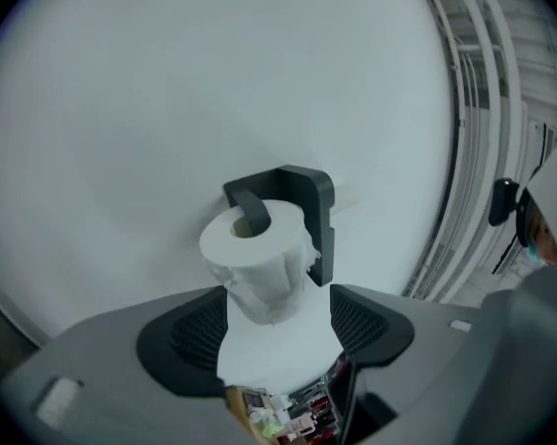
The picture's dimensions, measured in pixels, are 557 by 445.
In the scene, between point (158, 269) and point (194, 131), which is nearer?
point (194, 131)

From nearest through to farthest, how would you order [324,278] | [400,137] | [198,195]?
[198,195]
[324,278]
[400,137]

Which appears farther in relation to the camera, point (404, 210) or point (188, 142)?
point (404, 210)

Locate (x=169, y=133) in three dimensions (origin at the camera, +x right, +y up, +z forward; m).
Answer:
(-0.128, 0.103, 0.138)

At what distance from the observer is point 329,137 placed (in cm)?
21.7

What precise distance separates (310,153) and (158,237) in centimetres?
25.9

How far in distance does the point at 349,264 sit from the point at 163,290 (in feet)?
1.479

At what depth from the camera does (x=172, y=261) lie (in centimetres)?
20.3

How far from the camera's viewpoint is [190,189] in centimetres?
17.5

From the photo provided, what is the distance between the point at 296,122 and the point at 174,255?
266 mm

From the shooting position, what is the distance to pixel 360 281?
490mm

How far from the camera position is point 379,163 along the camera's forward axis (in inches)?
11.34

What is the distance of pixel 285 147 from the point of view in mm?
199

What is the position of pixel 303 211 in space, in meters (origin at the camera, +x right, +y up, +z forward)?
(0.031, 0.013, 0.181)

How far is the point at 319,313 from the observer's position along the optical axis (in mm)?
445

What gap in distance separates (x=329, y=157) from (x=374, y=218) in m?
0.242

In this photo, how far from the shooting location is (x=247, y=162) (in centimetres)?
18.9

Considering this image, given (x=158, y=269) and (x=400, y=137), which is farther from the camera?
(x=400, y=137)

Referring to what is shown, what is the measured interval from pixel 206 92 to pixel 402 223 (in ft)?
2.233

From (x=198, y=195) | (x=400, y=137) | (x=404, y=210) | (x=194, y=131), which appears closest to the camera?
(x=194, y=131)

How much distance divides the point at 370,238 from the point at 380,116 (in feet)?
1.060

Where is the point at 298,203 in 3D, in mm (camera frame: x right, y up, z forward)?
(26, 24, 186)

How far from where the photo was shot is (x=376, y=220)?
0.374 meters
